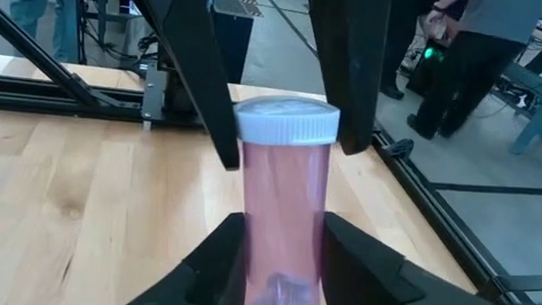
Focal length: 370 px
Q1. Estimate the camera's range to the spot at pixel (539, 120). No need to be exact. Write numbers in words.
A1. ten feet

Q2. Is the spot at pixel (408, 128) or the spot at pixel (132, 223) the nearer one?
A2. the spot at pixel (132, 223)

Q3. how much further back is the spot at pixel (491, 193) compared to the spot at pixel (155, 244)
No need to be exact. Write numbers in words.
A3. seven feet

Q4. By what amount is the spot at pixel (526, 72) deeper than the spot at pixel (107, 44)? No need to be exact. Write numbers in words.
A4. two feet

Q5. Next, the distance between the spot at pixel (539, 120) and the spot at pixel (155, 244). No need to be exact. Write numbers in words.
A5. eleven feet

